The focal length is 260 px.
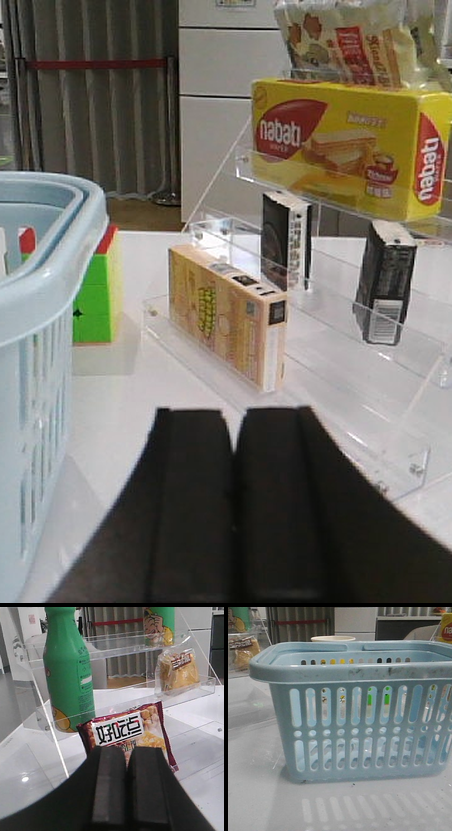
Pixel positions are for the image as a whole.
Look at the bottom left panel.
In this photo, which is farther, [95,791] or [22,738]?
[22,738]

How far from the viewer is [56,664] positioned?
0.357 metres

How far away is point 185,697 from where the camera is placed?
48.8 centimetres

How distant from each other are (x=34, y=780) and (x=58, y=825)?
16.92 inches

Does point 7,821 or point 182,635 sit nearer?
point 7,821

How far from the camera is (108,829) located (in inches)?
2.84

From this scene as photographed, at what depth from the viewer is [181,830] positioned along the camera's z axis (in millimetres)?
68

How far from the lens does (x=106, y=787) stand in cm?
8.6

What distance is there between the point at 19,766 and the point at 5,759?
1.83 inches

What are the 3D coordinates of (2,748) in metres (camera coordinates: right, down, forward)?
(-0.237, 0.063, 0.590)

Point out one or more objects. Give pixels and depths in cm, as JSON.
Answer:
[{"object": "green bottle", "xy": [67, 670], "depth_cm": 35.9}, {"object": "bread", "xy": [178, 670], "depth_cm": 47.4}, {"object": "maroon-edged cracker pack", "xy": [128, 736], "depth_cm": 37.8}]

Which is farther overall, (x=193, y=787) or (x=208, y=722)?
(x=208, y=722)

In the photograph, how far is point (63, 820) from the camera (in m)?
0.068

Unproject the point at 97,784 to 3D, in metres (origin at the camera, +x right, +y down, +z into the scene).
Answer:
(-0.005, 0.021, 0.086)

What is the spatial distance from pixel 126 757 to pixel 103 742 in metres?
0.043

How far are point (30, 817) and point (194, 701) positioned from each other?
75.2cm

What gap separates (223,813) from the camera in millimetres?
354

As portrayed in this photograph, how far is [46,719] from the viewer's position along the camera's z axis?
37.2 centimetres
